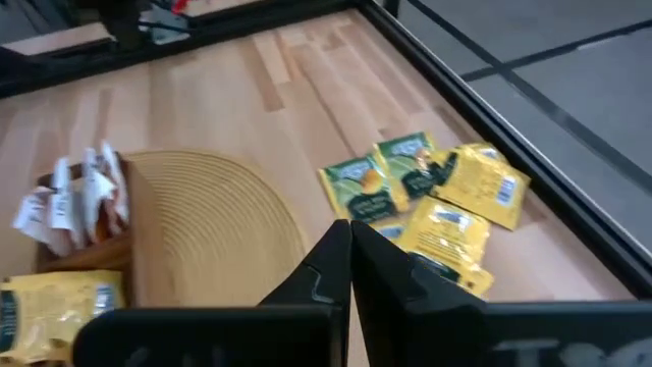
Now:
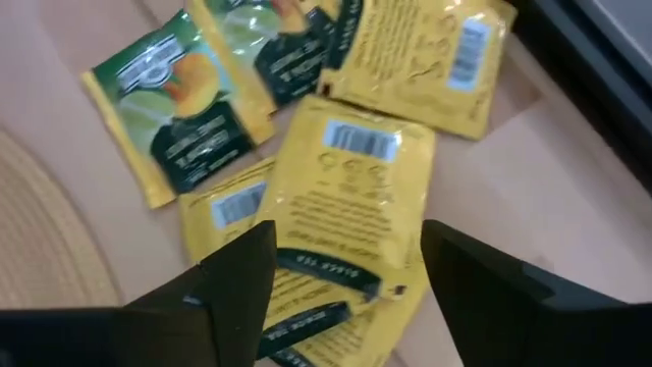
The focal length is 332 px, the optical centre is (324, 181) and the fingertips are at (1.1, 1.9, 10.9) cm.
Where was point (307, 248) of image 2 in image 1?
[423, 254]
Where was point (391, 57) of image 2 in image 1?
[468, 185]
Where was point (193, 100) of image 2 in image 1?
[371, 187]
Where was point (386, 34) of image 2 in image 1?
[466, 176]
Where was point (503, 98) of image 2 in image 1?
[525, 213]
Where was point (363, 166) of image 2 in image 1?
[452, 226]
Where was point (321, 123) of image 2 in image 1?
[432, 206]
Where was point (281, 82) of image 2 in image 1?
[413, 188]
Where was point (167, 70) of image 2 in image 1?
[361, 174]
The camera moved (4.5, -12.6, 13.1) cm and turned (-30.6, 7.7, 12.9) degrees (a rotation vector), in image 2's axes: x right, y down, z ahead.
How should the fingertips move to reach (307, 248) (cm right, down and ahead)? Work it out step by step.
Match in image 1: (423, 254)
Lens distortion: small
With the camera's turn undone = (423, 254) rotated by (30.6, -7.7, -12.9) degrees = (372, 54)
Disparity in y = 54 - 248 = -194 px
Pixels from centre = 54 - 181 = -127 px
Depth = (focal length * move down - pixels from centre * move ahead) / disparity = (332 * (-12.6) - (-127) * 13.1) / (-194) = (-4183.2 - (-1663.7)) / (-194) = -2519.5 / (-194) = 13.0 cm
Right of the camera = (x - centre x) * depth / focal length = (307 - 324) * 13.0 / 332 = -0.7 cm
Down from the camera = (y - centre y) * depth / focal length = (248 - 181) * 13.0 / 332 = 2.6 cm
From the fingertips = (right, down, depth) - fingertips = (-0.7, 2.6, 13.0) - (1.1, 1.9, 10.9) = (-1.8, 0.7, 2.1) cm
Is that point where the fingertips would close? no
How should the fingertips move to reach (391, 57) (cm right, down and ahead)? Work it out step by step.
Match in image 1: (468, 185)
Lens distortion: small
With the camera's turn undone = (468, 185) rotated by (30.6, -7.7, -12.9) degrees = (412, -38)
Disparity in y = -38 - 57 = -95 px
Pixels from centre = -38 - 181 = -219 px
Depth = (focal length * move down - pixels from centre * move ahead) / disparity = (332 * (-12.6) - (-219) * 13.1) / (-95) = (-4183.2 - (-2868.9)) / (-95) = -1314.3 / (-95) = 13.8 cm
Right of the camera = (x - centre x) * depth / focal length = (391 - 324) * 13.8 / 332 = 2.8 cm
Down from the camera = (y - centre y) * depth / focal length = (57 - 181) * 13.8 / 332 = -5.2 cm
From the fingertips = (right, down, depth) - fingertips = (2.8, -5.2, 13.8) - (1.1, 1.9, 10.9) = (1.7, -7.1, 2.9) cm
Is that point where the fingertips would close? no
